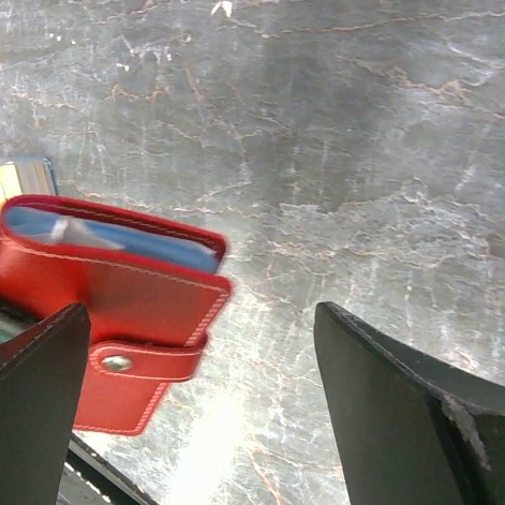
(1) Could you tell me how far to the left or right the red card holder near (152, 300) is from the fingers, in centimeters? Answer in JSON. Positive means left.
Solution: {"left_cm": 1.6}
